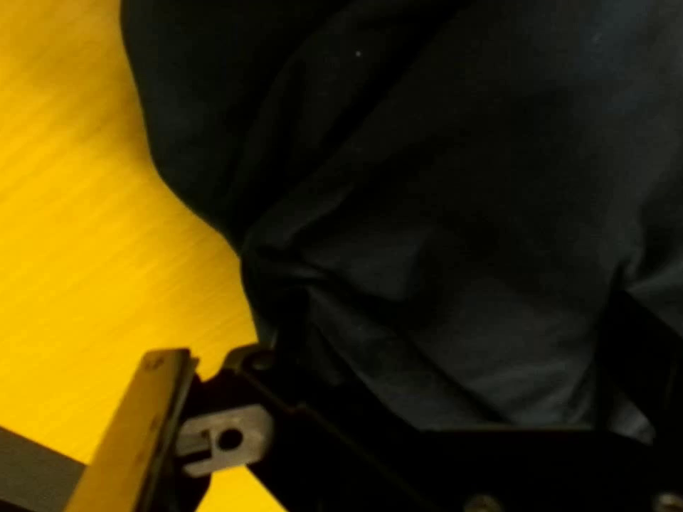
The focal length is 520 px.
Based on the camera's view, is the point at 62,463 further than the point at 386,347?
Yes

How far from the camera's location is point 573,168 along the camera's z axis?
14.9 centimetres

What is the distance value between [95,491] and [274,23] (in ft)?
0.388

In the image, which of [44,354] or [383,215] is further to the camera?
[44,354]

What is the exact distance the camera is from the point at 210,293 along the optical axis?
0.667 feet

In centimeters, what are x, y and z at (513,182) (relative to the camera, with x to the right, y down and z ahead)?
(5.0, -2.2, 15.0)

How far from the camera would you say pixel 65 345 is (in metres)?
0.212

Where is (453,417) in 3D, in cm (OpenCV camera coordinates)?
(3.7, 5.3, 16.8)

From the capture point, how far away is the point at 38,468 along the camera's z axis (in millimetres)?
1541

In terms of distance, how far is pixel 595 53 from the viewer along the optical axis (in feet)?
0.456

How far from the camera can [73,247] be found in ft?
0.605

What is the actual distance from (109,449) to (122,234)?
109 millimetres

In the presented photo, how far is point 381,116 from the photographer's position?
5.76 inches

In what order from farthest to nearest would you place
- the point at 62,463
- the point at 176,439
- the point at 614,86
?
the point at 62,463 → the point at 614,86 → the point at 176,439

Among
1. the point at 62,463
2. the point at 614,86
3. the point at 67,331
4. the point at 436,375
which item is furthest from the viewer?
the point at 62,463

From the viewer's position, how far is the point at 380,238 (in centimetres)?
15.6

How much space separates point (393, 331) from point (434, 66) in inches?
3.15

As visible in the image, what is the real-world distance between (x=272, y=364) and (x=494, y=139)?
8.8 centimetres

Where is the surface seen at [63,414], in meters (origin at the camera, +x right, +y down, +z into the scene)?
(-0.123, 0.071, 0.237)

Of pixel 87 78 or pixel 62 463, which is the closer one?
pixel 87 78

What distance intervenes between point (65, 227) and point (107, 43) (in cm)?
6.6

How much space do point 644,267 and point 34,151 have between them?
19.3 centimetres

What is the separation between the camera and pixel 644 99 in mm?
147
